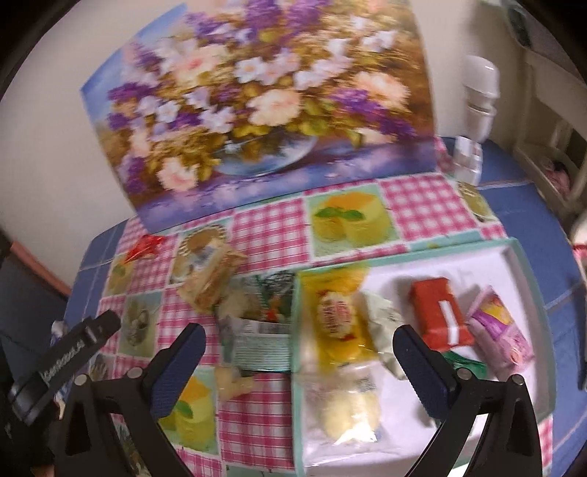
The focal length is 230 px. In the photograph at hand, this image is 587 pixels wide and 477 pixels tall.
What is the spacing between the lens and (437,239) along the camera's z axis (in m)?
0.249

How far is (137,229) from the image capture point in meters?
0.467

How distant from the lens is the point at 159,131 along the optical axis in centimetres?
28.0

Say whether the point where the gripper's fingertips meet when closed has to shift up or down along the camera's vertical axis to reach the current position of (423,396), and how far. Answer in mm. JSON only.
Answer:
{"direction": "down", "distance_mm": 19}

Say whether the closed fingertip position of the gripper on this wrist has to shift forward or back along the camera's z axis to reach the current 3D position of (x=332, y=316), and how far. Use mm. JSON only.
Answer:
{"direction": "forward", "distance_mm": 62}

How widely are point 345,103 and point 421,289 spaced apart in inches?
10.28

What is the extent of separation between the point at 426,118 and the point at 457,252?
210 millimetres

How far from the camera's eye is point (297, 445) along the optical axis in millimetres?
152

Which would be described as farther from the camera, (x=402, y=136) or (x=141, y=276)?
(x=141, y=276)

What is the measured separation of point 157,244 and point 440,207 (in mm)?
489

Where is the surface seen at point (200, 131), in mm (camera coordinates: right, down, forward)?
(-151, -198, 287)

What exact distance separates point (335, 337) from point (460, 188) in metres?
0.308

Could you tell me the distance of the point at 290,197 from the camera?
0.360m

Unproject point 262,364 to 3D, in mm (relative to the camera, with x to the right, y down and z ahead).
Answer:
(-34, 102, 197)

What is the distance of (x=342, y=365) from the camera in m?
0.183

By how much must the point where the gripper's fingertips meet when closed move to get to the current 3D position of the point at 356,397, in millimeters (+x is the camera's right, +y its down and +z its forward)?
(47, 76, 24)

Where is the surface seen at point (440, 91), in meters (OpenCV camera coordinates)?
(0.279, -0.326, 0.280)

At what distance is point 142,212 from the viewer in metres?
0.388

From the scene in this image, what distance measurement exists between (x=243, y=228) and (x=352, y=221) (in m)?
0.167

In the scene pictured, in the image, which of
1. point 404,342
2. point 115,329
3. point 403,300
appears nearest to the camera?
point 404,342

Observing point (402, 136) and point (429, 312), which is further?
point (402, 136)

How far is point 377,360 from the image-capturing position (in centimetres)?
19.3

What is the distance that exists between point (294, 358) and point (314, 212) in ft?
0.685

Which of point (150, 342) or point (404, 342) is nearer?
point (404, 342)

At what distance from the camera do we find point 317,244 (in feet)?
0.968

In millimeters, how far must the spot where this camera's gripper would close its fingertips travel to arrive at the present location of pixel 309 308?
89

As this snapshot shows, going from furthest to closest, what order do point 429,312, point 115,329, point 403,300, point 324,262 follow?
1. point 324,262
2. point 403,300
3. point 429,312
4. point 115,329
